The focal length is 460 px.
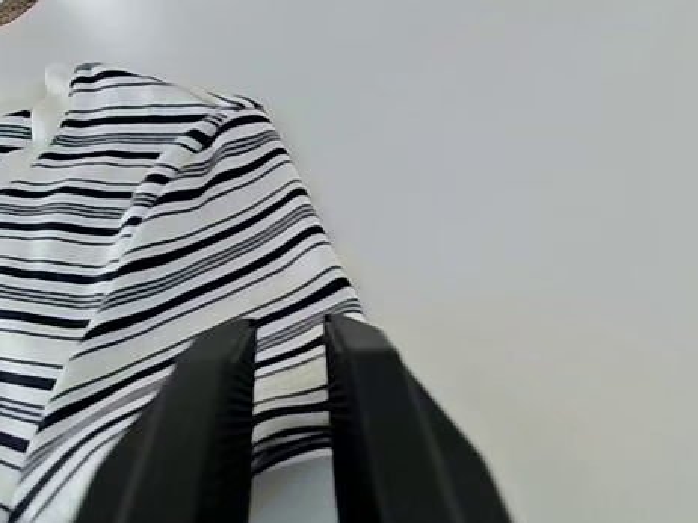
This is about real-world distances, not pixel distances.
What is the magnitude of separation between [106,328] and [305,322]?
0.194 feet

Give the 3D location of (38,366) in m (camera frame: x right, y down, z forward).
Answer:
(-0.093, 0.031, 0.129)

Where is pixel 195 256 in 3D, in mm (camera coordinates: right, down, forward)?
(-47, -2, 138)

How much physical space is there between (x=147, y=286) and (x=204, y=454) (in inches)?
3.44

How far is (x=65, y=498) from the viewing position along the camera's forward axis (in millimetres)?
94

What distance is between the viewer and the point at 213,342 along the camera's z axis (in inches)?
3.28

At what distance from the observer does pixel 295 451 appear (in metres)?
0.095

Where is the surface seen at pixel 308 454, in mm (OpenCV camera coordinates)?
(-8, 41, 95)

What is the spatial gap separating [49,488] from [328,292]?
80mm

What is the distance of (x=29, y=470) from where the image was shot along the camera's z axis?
0.101 m

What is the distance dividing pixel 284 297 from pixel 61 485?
0.068 metres

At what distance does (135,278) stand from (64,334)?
0.028 meters

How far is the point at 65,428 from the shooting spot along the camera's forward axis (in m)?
0.105

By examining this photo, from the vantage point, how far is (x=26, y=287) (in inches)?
5.81

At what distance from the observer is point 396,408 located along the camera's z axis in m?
0.067

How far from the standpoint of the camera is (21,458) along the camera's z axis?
0.369 ft

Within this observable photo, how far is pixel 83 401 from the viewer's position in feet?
0.358
